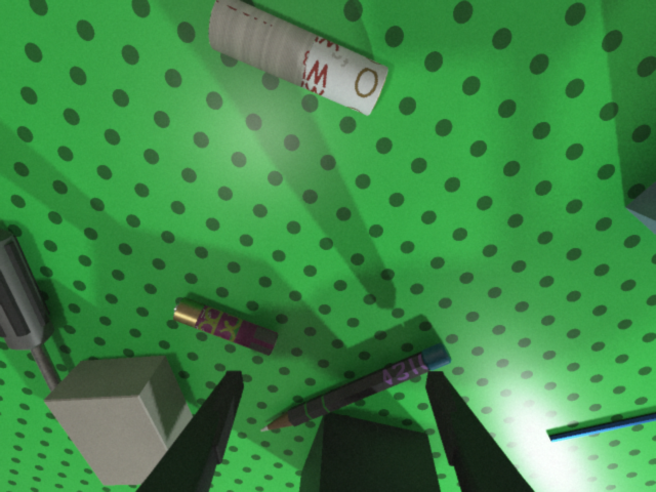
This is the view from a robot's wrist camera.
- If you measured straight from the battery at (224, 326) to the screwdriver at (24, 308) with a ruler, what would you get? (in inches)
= 3.3
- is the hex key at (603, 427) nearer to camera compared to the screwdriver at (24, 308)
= No.
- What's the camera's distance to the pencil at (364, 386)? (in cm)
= 15.5
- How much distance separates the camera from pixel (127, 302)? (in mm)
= 150
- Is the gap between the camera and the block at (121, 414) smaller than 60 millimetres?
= No.
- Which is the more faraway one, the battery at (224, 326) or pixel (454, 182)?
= battery at (224, 326)
